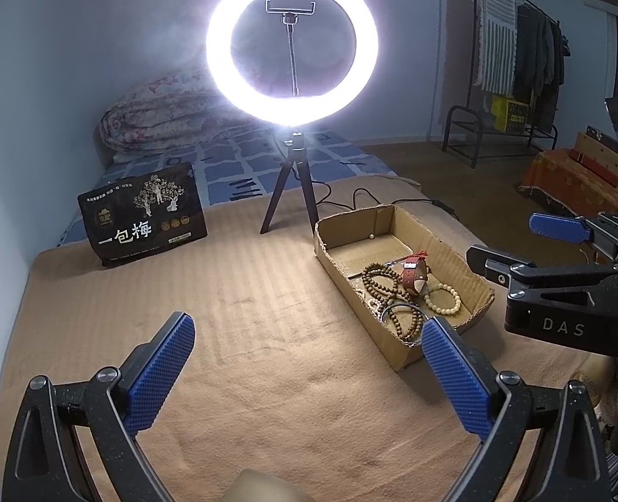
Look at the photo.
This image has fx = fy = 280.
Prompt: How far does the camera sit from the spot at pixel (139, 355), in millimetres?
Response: Depth: 77 millimetres.

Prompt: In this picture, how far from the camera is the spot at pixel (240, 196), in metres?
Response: Close to 0.685 metres.

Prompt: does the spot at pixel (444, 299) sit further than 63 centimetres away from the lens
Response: No

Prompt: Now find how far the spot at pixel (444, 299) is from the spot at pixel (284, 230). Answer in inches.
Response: Roughly 12.6 inches in a straight line.

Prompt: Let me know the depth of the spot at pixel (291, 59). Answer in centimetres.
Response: The spot at pixel (291, 59) sits about 35.1 centimetres away.

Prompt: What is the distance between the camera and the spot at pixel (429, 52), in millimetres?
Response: The camera is 1558 millimetres from the spot at pixel (429, 52).

